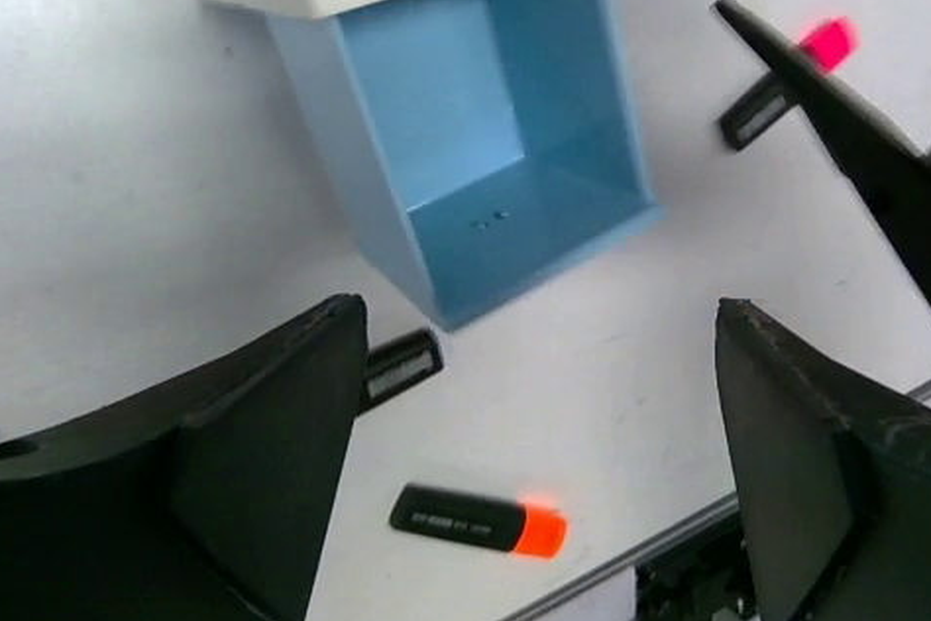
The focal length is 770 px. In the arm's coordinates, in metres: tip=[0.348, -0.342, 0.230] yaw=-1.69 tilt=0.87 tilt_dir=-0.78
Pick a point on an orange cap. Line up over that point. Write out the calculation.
Orange cap: pixel (543, 535)
Going straight down, the gripper lands at: (406, 247)
Error right in the picture ~ 0.132 m
Error up in the picture ~ -0.218 m
Picture right, in the arm's axes = (cos(yaw), sin(yaw)) = (cos(-1.69), sin(-1.69)) = (-0.119, -0.993)
Picture up, in the arm's axes = (-sin(yaw), cos(yaw)) = (0.993, -0.119)
Move = error right * picture right + error up * picture up = 0.132 * (-0.119, -0.993) + (-0.218) * (0.993, -0.119) = (-0.232, -0.105) m
Goal = tip + move = (0.348, -0.342) + (-0.232, -0.105) = (0.116, -0.447) m
Distance to move = sqrt((-0.232)**2 + (-0.105)**2) = 0.255 m
Lined up already (within 0.02 m)? 0.255 >= 0.02, so no
